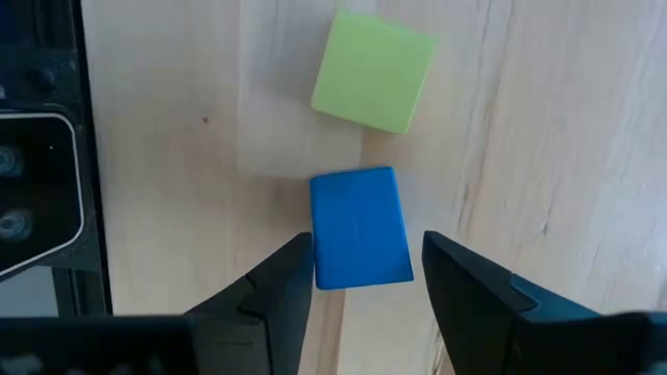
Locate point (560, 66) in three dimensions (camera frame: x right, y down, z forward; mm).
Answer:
(74, -41, 113)

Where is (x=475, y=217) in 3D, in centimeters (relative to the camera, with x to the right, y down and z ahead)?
(5.2, 1.1, 12.9)

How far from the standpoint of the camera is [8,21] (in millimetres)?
100

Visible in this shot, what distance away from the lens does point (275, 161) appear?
0.123 meters

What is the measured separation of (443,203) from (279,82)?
7.4 cm

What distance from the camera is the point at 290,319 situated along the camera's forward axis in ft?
0.249

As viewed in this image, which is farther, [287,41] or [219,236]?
[219,236]

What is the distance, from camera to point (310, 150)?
122 millimetres

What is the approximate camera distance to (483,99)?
0.117m

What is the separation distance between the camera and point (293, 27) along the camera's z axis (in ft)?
0.363

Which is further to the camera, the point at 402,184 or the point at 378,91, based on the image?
the point at 402,184

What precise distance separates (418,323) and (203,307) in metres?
0.105

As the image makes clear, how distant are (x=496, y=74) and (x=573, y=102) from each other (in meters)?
0.030

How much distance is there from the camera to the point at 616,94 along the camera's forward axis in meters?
0.116

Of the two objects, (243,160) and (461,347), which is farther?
(243,160)

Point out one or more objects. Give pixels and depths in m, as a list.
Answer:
- blue block [357,226]: 0.107 m
- green block [374,72]: 0.103 m

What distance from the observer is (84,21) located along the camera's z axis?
11.0 centimetres

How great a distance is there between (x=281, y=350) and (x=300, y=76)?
3.33 inches
